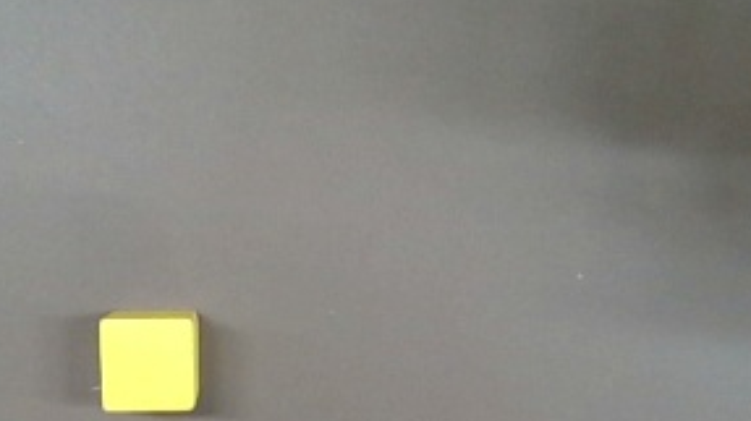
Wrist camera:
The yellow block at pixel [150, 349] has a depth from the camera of 53 cm.
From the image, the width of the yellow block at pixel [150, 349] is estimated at 5 cm.
